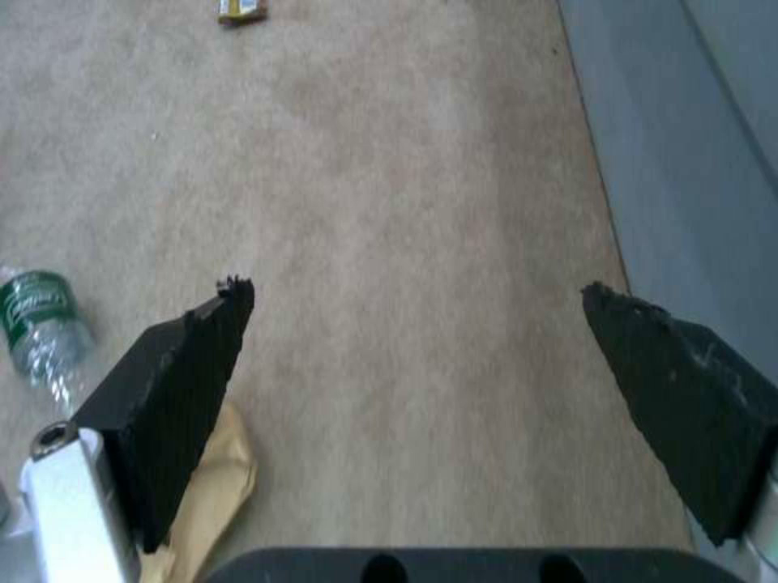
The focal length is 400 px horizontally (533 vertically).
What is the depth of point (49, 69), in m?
0.614
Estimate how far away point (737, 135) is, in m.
0.226
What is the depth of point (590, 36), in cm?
44.8
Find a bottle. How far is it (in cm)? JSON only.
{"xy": [49, 338], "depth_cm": 35.7}
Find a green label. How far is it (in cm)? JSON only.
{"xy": [39, 296], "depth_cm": 36.9}
